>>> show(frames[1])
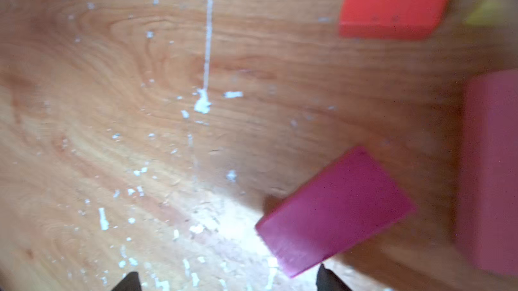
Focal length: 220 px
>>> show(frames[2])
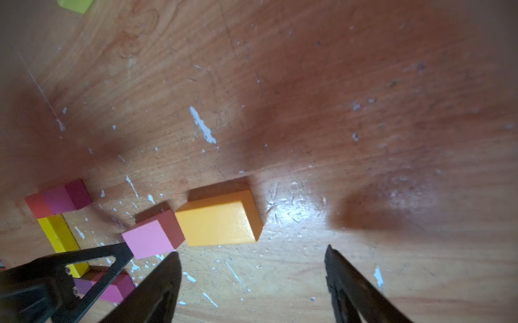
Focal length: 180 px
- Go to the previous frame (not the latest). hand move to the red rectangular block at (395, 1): Right 5.7 centimeters, up 10.0 centimeters, forward 2.8 centimeters.
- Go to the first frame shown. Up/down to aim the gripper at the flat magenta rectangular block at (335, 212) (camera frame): Up.
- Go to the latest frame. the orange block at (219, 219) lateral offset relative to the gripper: Left 2.4 centimeters.
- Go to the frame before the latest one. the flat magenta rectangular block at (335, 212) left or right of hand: Right.
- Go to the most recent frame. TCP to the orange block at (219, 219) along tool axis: 2.9 centimeters.
